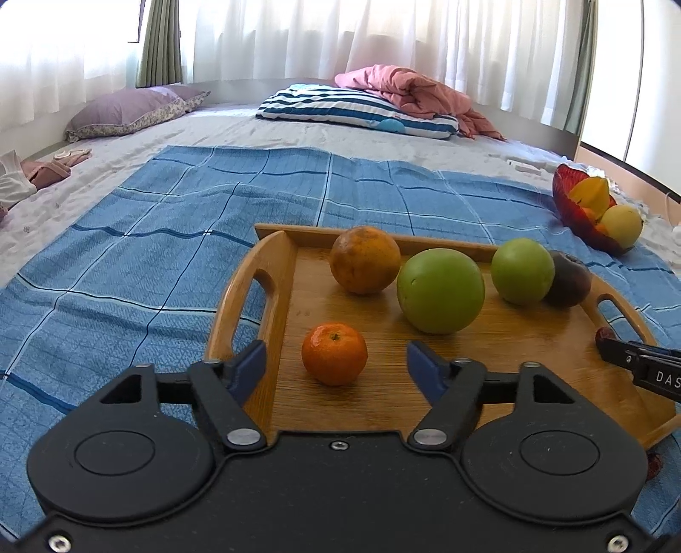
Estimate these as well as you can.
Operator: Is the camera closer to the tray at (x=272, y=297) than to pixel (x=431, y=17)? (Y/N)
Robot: Y.
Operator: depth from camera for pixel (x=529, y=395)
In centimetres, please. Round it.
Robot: Depth: 7 cm.
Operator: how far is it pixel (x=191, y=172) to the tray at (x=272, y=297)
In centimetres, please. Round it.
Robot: 31 cm
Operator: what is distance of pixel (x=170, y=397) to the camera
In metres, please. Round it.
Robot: Looks like 0.08 m.
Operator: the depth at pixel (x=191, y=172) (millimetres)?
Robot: About 424 mm from the camera.
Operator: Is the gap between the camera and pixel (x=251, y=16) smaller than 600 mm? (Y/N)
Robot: N.
